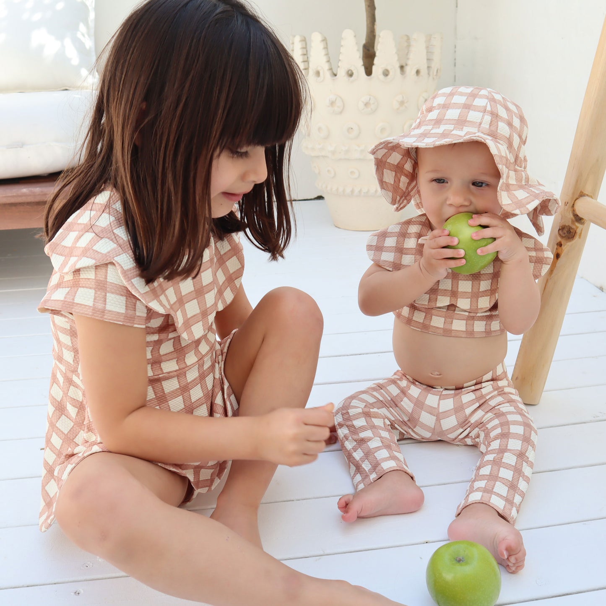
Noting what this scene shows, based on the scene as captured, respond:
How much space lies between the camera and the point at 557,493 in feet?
2.86

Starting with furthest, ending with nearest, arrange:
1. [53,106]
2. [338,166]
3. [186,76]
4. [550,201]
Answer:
[338,166], [53,106], [550,201], [186,76]

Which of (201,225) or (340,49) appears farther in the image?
(340,49)

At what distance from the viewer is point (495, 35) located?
207cm

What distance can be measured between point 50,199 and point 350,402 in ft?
1.69

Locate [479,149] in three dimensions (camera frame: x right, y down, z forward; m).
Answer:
(0.24, -0.21, 0.88)

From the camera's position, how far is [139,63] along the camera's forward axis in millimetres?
673

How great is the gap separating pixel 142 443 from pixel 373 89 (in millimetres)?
1510

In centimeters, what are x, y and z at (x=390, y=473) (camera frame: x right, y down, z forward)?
(12, 23, 87)

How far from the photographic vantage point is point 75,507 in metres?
0.65

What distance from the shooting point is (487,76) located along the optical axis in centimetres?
216

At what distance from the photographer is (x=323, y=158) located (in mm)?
2092

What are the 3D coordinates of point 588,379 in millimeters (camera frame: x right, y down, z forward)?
(507, 136, 1161)

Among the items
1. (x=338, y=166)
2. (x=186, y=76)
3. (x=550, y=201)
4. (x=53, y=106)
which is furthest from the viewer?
(x=338, y=166)

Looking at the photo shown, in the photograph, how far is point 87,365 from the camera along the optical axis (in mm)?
694

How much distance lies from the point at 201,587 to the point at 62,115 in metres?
1.45

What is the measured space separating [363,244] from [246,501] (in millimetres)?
1291

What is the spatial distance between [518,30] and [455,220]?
1295 millimetres

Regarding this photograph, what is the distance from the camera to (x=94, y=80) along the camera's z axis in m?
1.93

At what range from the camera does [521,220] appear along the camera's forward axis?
2008 millimetres

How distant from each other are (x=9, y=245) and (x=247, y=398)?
5.32 ft

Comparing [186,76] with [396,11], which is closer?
[186,76]
